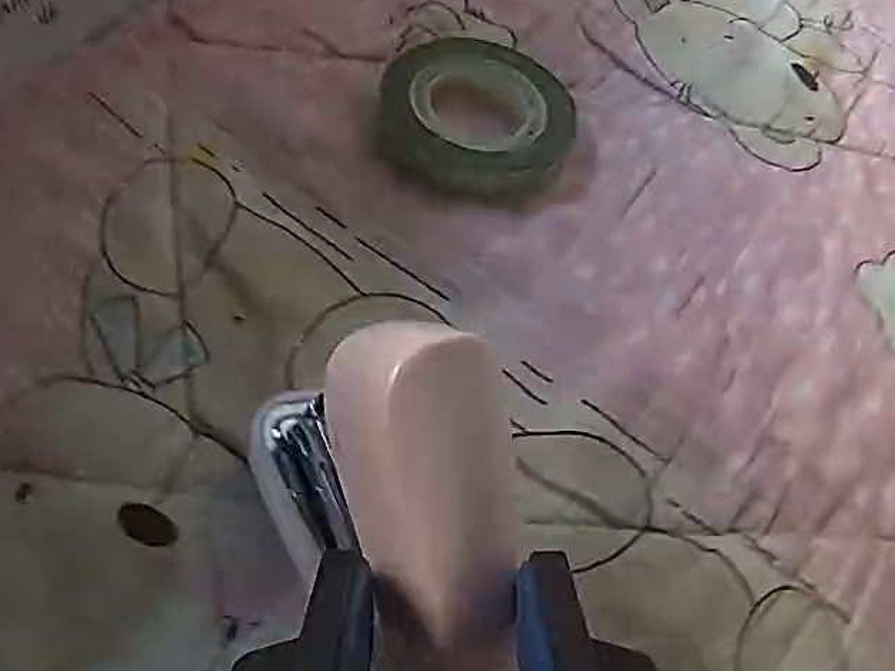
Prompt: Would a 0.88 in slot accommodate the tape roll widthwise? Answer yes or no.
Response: no

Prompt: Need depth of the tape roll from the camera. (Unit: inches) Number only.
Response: 8.2

